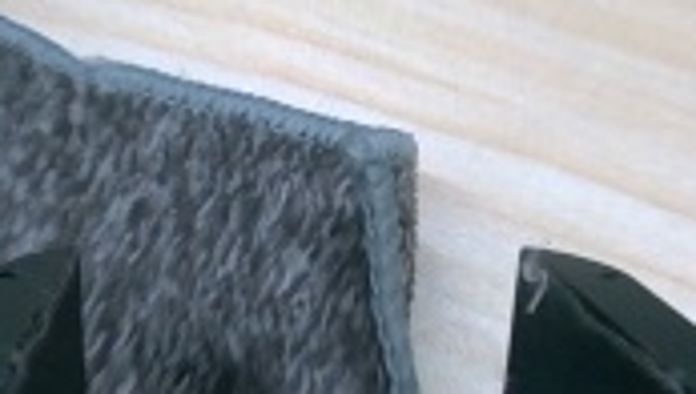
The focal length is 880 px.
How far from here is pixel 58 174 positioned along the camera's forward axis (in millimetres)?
135

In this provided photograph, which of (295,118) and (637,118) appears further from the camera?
(637,118)

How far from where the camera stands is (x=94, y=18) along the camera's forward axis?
16.4 centimetres

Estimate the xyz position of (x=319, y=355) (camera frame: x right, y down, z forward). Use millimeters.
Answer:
(-4, 22, 119)

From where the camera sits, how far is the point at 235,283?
12.5cm

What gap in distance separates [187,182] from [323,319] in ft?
0.102

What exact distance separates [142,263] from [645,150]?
8.6 centimetres

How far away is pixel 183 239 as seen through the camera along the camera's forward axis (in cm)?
12.9

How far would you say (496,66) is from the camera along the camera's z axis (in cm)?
16.3

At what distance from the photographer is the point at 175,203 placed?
13.2 centimetres

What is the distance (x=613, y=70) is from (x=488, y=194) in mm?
36

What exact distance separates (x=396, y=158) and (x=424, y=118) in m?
0.033

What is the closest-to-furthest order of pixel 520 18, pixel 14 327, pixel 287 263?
pixel 14 327 → pixel 287 263 → pixel 520 18

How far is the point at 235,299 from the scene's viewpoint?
123 millimetres

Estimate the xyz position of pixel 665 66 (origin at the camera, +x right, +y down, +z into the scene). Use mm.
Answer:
(55, -23, 165)

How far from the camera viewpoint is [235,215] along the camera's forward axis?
0.130 metres

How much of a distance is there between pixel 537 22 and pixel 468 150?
0.105ft

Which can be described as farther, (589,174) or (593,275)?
(589,174)

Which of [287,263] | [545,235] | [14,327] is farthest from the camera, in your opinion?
[545,235]

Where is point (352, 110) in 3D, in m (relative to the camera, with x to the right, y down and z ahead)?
(0.000, -0.015, 0.156)

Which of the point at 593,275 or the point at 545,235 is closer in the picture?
the point at 593,275

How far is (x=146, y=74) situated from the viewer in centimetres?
14.9

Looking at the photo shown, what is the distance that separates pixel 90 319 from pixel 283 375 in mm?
29
